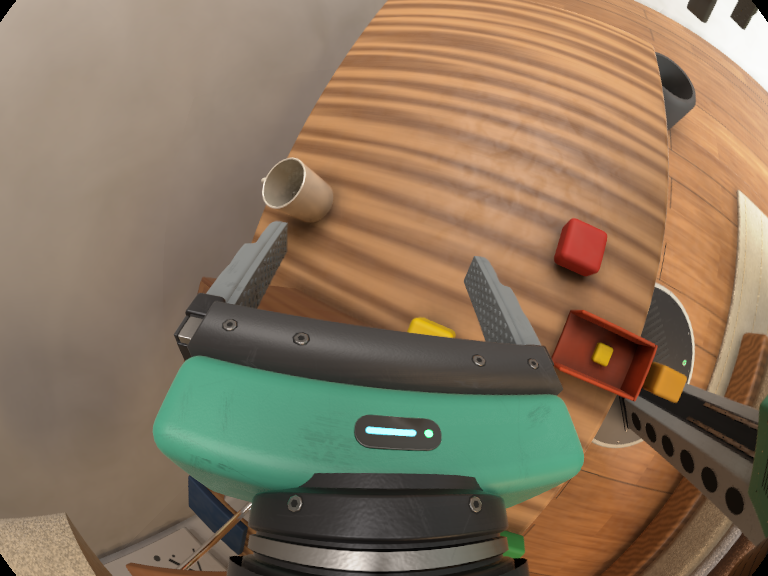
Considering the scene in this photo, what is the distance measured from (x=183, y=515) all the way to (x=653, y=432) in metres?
2.179

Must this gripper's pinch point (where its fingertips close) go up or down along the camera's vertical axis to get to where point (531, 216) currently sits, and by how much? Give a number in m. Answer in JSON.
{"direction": "up", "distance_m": 0.082}

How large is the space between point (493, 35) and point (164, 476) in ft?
6.391

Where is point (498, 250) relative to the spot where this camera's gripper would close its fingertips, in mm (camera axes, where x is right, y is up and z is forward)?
(164, 32, 210)

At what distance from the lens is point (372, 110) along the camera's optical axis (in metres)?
0.460

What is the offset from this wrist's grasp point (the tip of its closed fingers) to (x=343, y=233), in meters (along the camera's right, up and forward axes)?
(-0.065, 0.069, 0.292)

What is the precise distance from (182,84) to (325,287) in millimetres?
718

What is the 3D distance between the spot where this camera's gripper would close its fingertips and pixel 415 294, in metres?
0.252

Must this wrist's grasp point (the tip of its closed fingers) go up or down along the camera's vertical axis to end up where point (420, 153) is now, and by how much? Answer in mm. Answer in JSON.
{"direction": "up", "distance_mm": 199}

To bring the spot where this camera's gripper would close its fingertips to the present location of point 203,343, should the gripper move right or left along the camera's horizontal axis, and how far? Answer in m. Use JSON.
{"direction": "left", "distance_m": 0.045}

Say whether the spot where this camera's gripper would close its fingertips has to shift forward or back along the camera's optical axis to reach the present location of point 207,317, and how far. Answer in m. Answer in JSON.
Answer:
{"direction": "back", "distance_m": 0.095}

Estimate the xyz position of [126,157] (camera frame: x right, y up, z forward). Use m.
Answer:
(-0.659, 0.334, 0.448)

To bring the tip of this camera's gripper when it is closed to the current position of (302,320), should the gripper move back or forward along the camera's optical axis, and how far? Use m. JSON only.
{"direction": "back", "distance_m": 0.087}

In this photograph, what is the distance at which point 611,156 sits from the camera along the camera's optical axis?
315 millimetres

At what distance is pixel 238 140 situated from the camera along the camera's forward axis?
2.469ft

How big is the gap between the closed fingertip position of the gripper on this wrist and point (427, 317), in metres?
0.254

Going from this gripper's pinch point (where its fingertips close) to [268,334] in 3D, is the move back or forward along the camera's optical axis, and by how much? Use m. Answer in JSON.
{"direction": "back", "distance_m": 0.094}

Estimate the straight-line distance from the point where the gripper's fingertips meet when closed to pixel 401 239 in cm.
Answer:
26.6

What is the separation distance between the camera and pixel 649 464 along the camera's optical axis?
0.708m

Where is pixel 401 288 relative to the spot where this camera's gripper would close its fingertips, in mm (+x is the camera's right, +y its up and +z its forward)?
(28, -22, 253)
